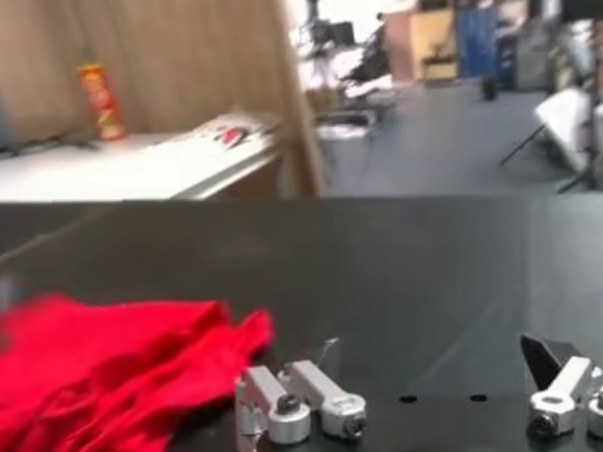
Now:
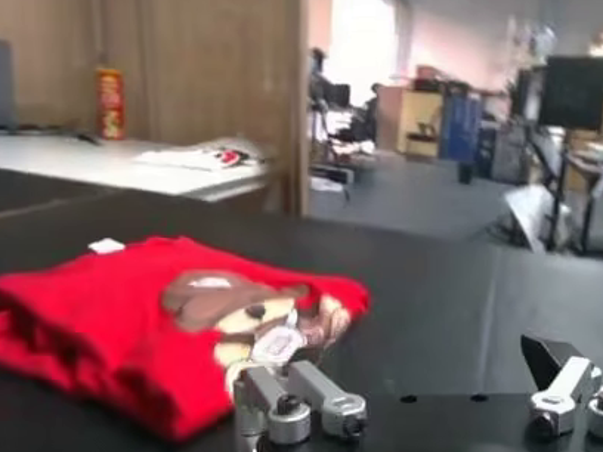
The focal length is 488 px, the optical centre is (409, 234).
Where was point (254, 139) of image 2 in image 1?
[254, 110]
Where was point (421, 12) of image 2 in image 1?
out of view
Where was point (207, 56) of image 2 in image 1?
[186, 28]
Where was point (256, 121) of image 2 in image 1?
[252, 88]
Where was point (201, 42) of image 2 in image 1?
[175, 14]
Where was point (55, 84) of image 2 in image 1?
[45, 91]
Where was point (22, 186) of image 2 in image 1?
[23, 219]
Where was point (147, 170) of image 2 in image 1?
[148, 170]
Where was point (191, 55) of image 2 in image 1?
[169, 31]
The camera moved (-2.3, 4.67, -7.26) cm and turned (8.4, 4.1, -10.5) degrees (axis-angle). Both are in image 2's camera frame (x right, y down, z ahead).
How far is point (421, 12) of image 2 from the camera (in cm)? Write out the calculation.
Same point in image 1: out of view, so can't triangulate
Depth by eye ~ 596.3 cm
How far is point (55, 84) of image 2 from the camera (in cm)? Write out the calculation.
Same point in image 1: (45, 91)
Lens distortion: small
With the camera's turn undone = (45, 91) rotated by (-8.4, -4.1, 10.5) degrees = (32, 93)
Parallax in x = 32 - 55 = -23 px
Pixels from centre = 32 - 409 = -377 px
Depth = (focal length * move right - pixels from centre * move ahead) / parallax = (488 * (-2.3) - (-377) * (-7.26)) / (-23) = (-1122.4 - 2737.02) / (-23) = -3859.42 / (-23) = 167.8 cm
